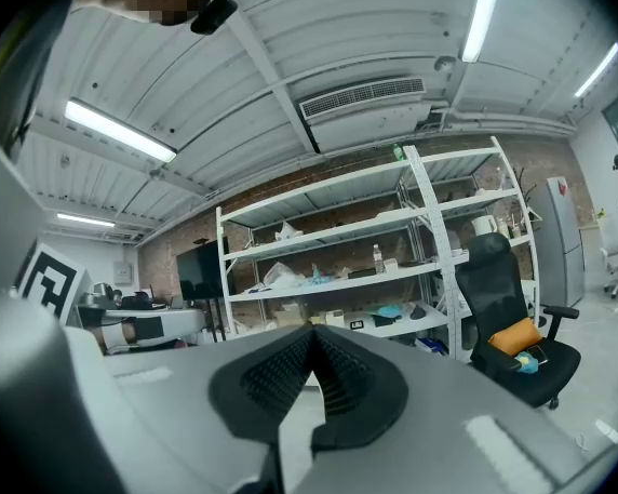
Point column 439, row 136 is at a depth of 1.5 m.
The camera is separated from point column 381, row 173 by 1.2 m.
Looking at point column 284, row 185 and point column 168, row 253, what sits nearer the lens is point column 284, row 185.
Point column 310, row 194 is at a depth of 1.4 m.
